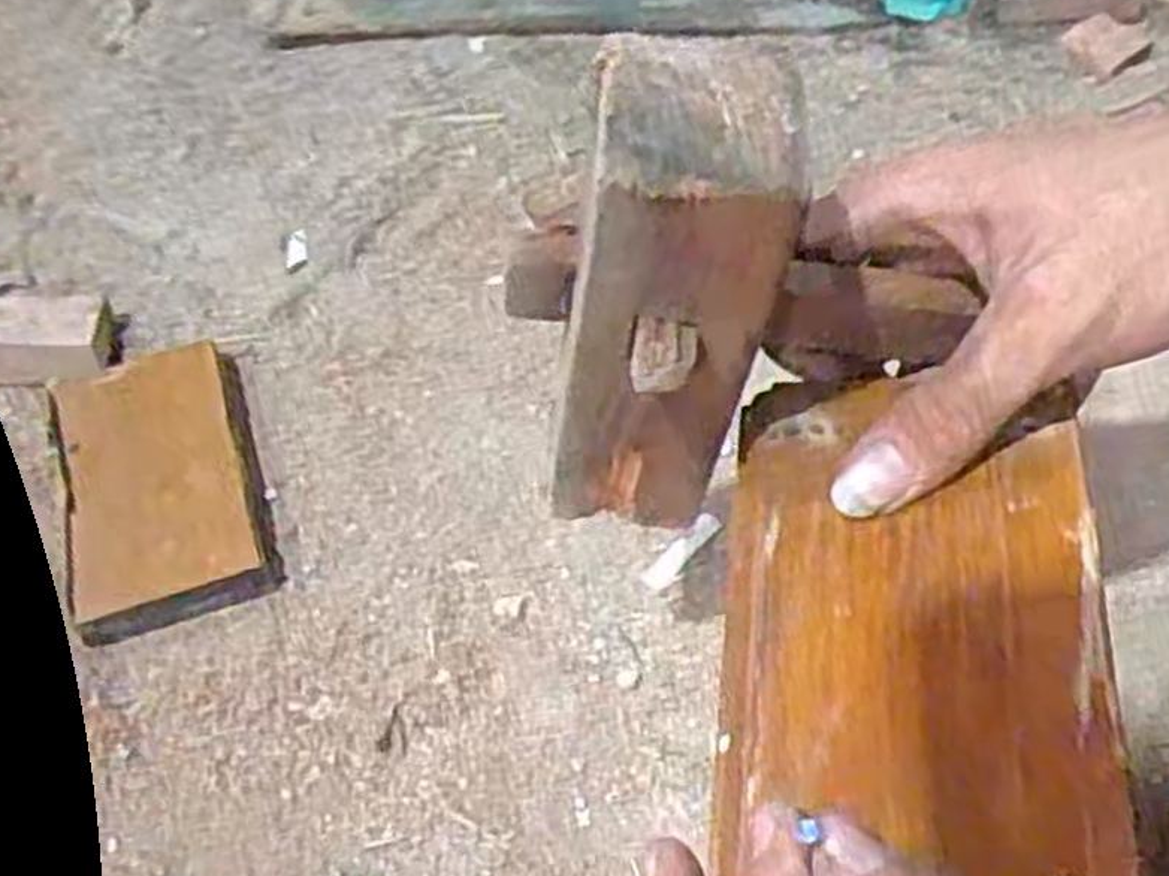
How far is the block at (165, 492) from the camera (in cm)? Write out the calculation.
Edge pixels: (127, 363), (182, 621)
True span ≈ 11.3 cm
Apparent span = √((182 - 127)² + (621 - 363)²) = 264 px
Focal length ≈ 1170 px
Distance = focal length · true span / apparent span = 1170 · 11.3 / 264 = 50.1 cm
